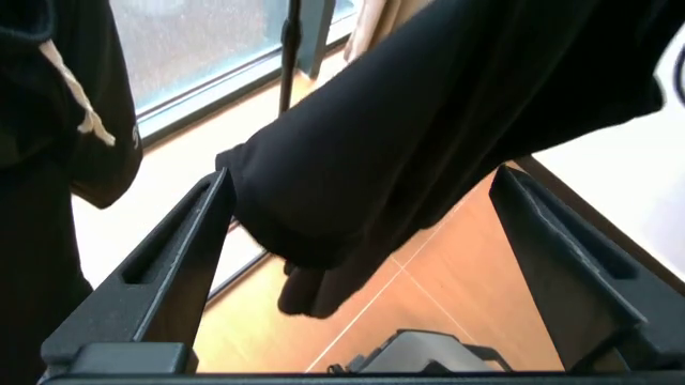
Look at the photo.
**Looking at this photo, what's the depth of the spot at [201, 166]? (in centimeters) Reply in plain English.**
In camera coordinates, the spot at [201, 166] has a depth of 134.5 centimetres.

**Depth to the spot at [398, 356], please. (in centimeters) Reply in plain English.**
The camera is separated from the spot at [398, 356] by 90.9 centimetres.

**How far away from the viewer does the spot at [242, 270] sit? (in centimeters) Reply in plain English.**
In this image, the depth of the spot at [242, 270] is roughly 116.4 centimetres.

